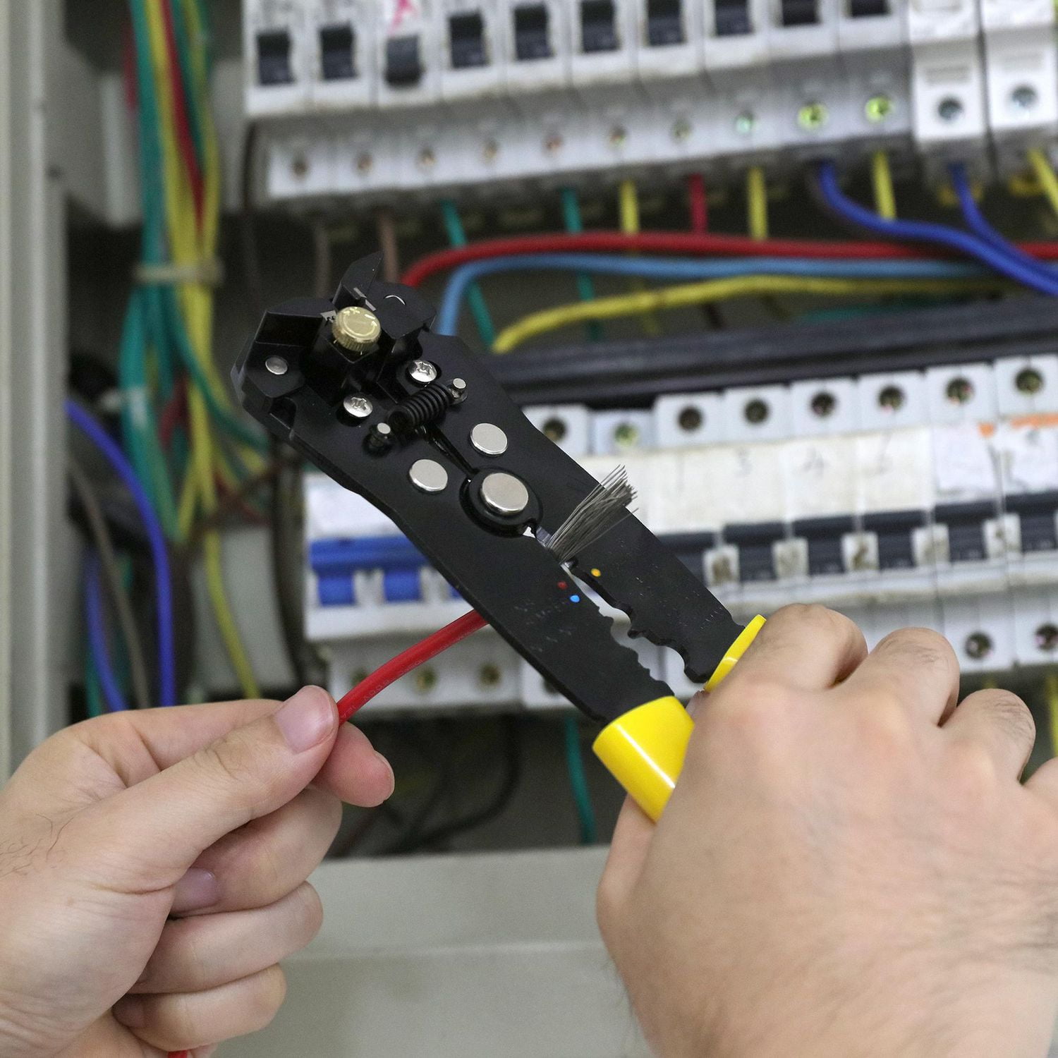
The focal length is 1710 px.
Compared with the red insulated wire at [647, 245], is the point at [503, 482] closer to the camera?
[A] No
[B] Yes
B
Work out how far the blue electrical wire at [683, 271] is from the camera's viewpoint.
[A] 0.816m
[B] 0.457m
B
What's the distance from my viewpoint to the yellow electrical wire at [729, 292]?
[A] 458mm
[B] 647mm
A
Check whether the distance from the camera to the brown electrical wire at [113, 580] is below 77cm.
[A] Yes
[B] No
A
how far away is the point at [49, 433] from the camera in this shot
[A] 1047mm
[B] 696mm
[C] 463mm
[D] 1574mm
C
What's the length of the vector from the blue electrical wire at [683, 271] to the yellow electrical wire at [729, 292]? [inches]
0.5in
